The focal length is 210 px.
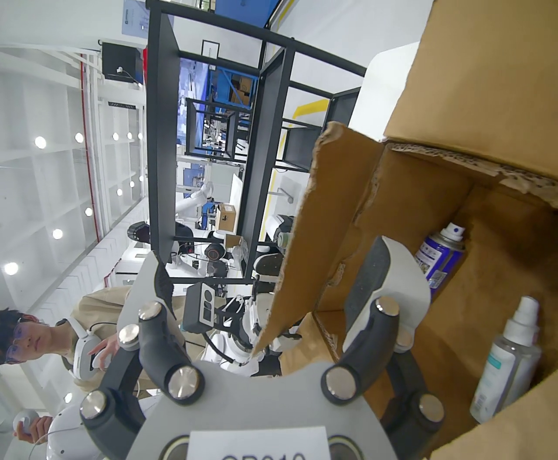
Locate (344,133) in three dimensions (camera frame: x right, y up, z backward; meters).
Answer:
(0.061, 0.082, -0.173)

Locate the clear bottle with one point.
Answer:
(505, 362)

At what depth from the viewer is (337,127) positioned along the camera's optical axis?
17.0 centimetres

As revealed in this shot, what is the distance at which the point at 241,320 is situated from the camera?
1.171 ft

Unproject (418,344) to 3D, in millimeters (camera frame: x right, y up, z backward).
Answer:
(199, -152, -276)

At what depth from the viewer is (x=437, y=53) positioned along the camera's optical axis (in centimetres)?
14.2

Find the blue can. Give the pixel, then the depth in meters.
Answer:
[437,256], 0.242 meters

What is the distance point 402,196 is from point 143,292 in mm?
247

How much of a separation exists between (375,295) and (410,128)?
162 millimetres

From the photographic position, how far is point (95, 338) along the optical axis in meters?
0.735

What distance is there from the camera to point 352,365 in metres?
0.062

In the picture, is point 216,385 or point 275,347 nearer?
point 216,385

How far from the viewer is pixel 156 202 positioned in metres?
0.646

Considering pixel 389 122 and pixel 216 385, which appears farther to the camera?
pixel 389 122

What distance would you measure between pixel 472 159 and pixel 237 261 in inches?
31.41

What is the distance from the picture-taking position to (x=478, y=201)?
237 millimetres

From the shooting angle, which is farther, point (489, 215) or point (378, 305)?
point (489, 215)

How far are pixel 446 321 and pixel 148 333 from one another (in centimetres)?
34.3

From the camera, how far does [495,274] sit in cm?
21.8
